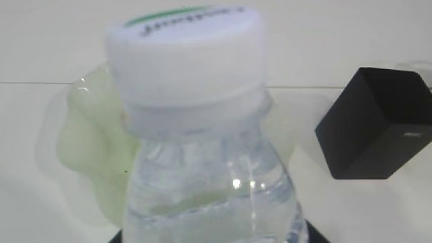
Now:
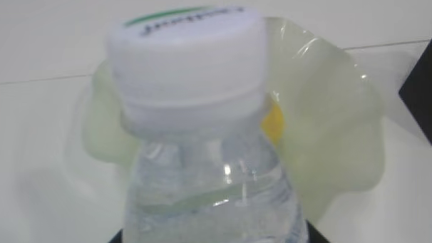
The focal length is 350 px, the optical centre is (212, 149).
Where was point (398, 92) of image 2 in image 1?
[315, 128]
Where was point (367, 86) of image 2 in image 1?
[285, 128]
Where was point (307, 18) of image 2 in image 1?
[253, 55]
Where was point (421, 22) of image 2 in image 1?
[343, 70]
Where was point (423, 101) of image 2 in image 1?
[328, 140]
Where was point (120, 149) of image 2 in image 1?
[84, 161]
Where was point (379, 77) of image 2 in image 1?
[302, 114]
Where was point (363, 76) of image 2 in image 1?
[283, 120]
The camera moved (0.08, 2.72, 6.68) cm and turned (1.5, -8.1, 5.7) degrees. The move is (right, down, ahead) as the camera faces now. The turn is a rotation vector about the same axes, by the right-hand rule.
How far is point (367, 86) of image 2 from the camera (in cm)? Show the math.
In image 1: (285, 128)
Lens distortion: small
Without the rotation = (285, 128) rotated by (-1.5, 8.1, -5.7) degrees = (336, 127)
Shift in y = 127 - 86 = 41 px
Pixels from centre = 127 - 149 = -22 px
Depth = (focal length * move down - pixels from centre * move ahead) / shift = (350 * 2.72 - (-22) * 6.68) / 41 = (952 - (-146.96)) / 41 = 1098.96 / 41 = 26.8 cm
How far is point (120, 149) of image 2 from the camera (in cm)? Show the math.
In image 1: (84, 161)
Lens distortion: small
Without the rotation = (84, 161) rotated by (-1.5, 8.1, -5.7) degrees = (140, 179)
Shift in y = 179 - 149 = 30 px
Pixels from centre = 179 - 149 = 30 px
Depth = (focal length * move down - pixels from centre * move ahead) / shift = (350 * 2.72 - 30 * 6.68) / 30 = (952 - 200.4) / 30 = 751.6 / 30 = 25.1 cm
